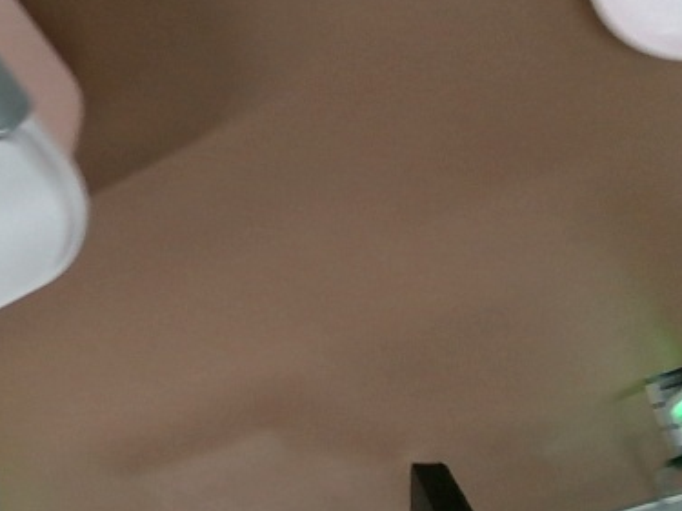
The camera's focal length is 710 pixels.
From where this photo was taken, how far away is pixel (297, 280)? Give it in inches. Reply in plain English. The estimated depth of pixel (297, 280) from the camera is 23.4 inches.
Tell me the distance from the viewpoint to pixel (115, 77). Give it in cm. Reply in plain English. Pixel (115, 77) is at a depth of 46.6 centimeters.
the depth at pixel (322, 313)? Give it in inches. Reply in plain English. Looking through the camera, pixel (322, 313) is about 24.3 inches away.
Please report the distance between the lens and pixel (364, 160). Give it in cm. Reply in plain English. The camera is separated from pixel (364, 160) by 53.0 centimeters.
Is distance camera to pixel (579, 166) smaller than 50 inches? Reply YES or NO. YES
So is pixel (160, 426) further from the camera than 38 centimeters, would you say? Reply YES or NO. YES
